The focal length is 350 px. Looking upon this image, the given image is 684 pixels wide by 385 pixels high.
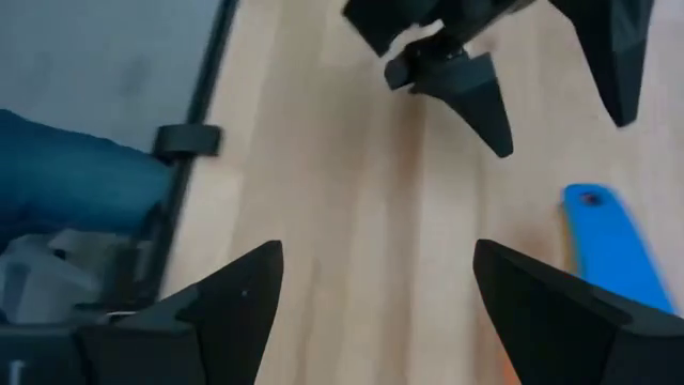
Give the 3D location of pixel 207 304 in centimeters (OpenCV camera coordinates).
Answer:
(-2.6, 2.1, 6.5)

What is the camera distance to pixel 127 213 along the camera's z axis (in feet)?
0.925

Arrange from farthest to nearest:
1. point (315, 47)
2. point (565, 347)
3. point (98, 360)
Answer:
point (315, 47), point (565, 347), point (98, 360)

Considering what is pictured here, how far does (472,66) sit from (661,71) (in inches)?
6.87

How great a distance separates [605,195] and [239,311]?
0.660 feet

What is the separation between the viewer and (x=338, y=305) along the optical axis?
0.241 meters

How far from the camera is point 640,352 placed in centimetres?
5.2

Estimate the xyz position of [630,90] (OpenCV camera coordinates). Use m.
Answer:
(0.131, -0.047, 0.155)

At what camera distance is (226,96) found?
305 millimetres

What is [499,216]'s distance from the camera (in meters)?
0.250

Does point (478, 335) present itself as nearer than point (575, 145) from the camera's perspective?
Yes

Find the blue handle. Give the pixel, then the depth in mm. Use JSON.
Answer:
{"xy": [612, 248], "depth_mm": 169}

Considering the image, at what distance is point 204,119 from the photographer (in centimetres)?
29.9

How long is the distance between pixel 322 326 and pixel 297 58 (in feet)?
0.746

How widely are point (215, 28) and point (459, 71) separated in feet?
0.800

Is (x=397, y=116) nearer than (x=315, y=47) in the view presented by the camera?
Yes

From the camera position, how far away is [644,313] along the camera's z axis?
0.199 feet

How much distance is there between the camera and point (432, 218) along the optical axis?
0.834ft
